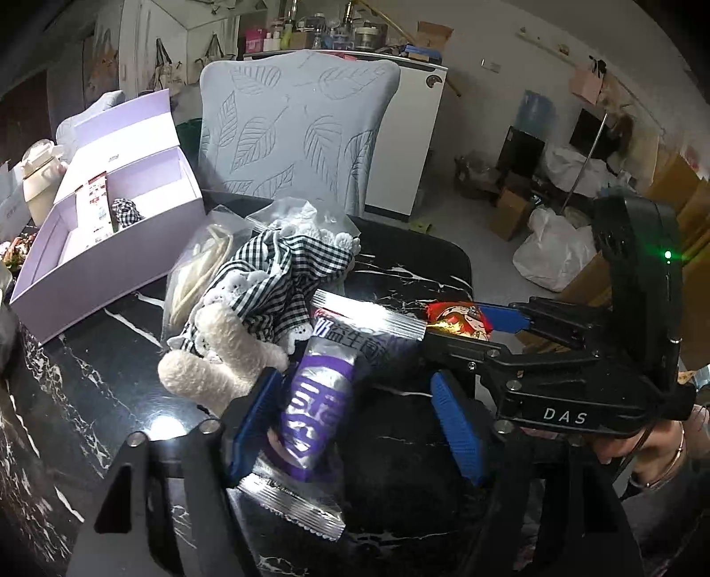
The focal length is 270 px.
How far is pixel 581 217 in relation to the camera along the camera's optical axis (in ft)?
5.140

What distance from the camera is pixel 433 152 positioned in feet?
7.154

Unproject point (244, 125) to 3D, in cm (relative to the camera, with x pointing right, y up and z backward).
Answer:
(-23.2, 36.9, -45.5)

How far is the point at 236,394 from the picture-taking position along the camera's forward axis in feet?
0.349

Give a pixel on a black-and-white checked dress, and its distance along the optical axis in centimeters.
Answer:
(249, 302), 11.5 centimeters

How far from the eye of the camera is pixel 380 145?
1.343m

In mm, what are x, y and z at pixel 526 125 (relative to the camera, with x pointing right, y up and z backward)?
(1458, 1468, -1596)

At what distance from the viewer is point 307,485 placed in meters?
0.091

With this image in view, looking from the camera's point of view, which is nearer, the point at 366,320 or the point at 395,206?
the point at 366,320

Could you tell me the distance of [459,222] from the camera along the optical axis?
1781 millimetres

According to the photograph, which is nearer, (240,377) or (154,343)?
(240,377)

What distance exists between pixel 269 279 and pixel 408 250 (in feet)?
0.550

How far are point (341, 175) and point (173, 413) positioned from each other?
476 mm

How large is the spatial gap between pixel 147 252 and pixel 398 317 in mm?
201

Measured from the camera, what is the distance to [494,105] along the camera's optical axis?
170.5 cm

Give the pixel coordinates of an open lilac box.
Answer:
(111,222)

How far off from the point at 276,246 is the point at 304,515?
129 mm

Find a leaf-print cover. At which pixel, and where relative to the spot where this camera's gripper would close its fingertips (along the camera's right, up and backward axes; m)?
(293,129), offset (-0.119, 0.372, -0.323)

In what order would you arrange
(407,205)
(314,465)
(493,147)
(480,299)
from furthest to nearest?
1. (493,147)
2. (407,205)
3. (480,299)
4. (314,465)

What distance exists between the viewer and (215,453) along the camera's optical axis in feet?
0.205

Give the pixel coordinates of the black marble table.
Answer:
(111,382)
